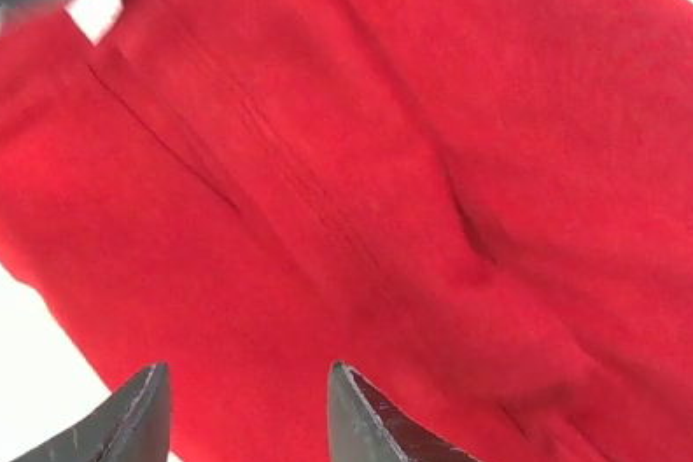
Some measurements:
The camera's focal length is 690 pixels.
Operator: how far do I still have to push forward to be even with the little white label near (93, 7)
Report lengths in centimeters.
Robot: Something like 19.0 cm.
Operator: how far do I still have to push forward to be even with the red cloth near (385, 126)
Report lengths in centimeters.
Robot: Something like 11.6 cm.
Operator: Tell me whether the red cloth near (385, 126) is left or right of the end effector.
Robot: It's right for the red cloth near (385, 126).
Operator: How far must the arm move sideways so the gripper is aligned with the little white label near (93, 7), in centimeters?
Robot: Looks like 6.5 cm left.
